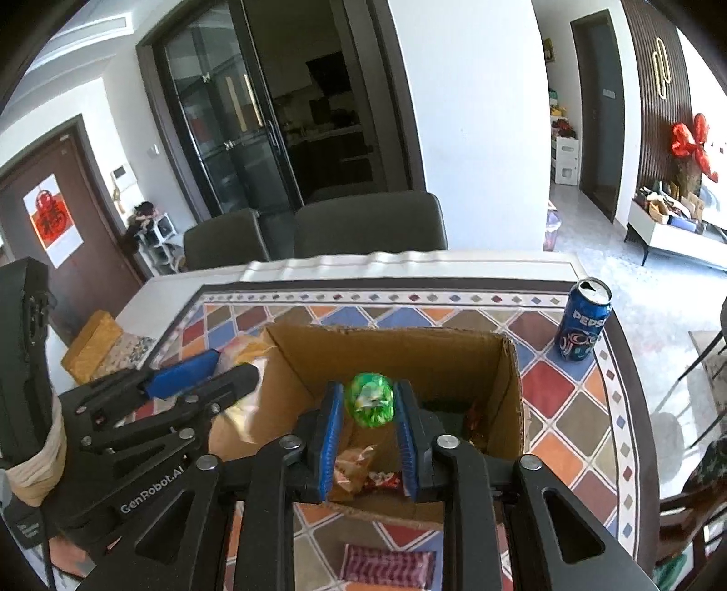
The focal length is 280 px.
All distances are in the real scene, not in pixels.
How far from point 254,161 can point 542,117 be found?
1.52 m

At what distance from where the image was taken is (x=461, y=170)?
1.07 meters

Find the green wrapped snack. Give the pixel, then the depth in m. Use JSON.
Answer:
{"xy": [369, 400], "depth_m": 0.115}

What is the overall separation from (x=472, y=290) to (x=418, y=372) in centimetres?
26.5

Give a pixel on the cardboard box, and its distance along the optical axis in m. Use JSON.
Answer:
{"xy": [509, 387], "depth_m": 0.189}

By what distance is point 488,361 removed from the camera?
22.3 centimetres

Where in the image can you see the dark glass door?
[236,150]

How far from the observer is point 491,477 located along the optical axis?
65 mm

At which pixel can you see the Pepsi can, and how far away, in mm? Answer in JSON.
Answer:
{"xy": [584, 321], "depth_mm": 263}

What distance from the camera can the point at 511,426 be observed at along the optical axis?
0.17 m

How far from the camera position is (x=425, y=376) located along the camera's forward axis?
26.0cm

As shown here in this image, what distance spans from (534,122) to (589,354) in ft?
3.46

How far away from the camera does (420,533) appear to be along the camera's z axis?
0.715ft

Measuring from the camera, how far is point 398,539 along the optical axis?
217 millimetres

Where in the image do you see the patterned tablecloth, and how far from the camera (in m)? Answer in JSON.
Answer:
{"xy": [564, 387], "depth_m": 0.292}

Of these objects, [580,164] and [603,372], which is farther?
[580,164]

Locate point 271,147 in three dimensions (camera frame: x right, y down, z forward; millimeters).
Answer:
(-514, -893, 1253)

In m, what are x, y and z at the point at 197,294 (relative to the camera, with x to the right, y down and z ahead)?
(-0.473, -0.051, 0.677)

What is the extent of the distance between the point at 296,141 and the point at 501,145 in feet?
9.17

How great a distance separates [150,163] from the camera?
52.25 inches

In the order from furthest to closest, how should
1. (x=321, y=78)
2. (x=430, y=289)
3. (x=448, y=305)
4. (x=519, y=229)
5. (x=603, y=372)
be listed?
(x=321, y=78) → (x=519, y=229) → (x=430, y=289) → (x=448, y=305) → (x=603, y=372)

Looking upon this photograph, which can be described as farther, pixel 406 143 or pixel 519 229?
pixel 519 229
